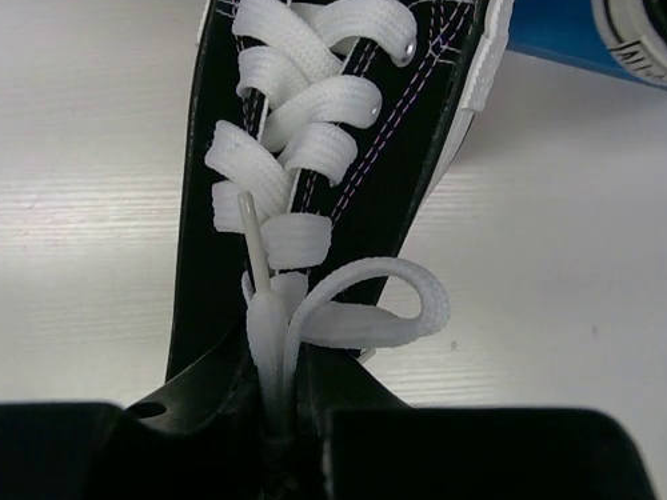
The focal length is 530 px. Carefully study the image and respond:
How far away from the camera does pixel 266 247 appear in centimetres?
13.2

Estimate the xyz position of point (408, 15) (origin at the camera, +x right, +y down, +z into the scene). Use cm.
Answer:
(1.9, -6.0, 13.4)

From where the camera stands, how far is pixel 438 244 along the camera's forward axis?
33.9 centimetres

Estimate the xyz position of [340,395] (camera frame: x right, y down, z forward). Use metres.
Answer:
(0.001, 0.022, 0.080)

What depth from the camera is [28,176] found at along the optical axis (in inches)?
12.60

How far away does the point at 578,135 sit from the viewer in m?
0.342

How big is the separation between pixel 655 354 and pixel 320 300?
318mm

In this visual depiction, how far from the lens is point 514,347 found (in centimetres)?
34.5

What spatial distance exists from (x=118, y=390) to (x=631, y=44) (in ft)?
1.056

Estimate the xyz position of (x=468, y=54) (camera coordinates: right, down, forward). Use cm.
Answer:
(3.5, -5.1, 13.8)

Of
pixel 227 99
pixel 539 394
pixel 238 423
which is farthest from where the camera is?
pixel 539 394

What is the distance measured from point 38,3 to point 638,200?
402 mm

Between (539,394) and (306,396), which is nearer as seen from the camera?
(306,396)

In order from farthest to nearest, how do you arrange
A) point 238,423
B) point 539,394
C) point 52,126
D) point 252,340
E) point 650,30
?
point 539,394 > point 52,126 > point 650,30 > point 252,340 > point 238,423

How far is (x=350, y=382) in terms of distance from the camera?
0.086m

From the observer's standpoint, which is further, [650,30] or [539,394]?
[539,394]

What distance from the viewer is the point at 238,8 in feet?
0.460

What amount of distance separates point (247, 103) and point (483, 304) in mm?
246

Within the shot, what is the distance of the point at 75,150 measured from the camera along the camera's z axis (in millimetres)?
321

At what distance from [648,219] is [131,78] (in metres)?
0.342

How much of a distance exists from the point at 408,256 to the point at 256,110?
214 mm

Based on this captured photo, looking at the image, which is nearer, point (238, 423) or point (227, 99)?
point (238, 423)

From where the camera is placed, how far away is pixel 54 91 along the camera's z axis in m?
0.319
